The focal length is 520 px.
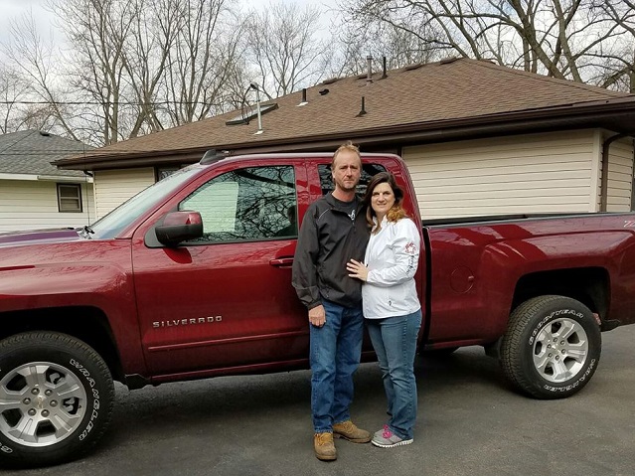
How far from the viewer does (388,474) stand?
3.02 m

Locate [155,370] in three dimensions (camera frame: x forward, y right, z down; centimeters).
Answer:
(335, -104, 85)

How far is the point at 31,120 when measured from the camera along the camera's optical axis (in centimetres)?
3417

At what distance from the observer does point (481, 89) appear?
10926mm

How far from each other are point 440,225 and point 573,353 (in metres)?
1.52

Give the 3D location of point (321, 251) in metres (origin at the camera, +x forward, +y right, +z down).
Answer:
(3.27, 0.02, 0.09)

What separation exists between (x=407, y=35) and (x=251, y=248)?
25.2 m

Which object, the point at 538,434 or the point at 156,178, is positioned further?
the point at 156,178

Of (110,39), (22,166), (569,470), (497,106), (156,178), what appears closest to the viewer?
(569,470)

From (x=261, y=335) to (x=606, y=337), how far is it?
4.77m

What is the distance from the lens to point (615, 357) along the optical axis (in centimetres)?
540

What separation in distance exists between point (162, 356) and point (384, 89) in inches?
435

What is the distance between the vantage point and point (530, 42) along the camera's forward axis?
22.7 metres

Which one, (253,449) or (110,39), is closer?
(253,449)

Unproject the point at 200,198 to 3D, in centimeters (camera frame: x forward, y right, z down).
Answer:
(353, -79, -27)

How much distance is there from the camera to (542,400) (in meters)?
4.18

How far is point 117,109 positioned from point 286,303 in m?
31.2

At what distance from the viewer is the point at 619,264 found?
4197 mm

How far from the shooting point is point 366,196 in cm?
333

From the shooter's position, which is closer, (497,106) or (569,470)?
(569,470)

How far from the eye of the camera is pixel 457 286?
3892 millimetres

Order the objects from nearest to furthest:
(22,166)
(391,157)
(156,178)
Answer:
(391,157) < (156,178) < (22,166)

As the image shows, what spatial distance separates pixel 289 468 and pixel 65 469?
1.36 m
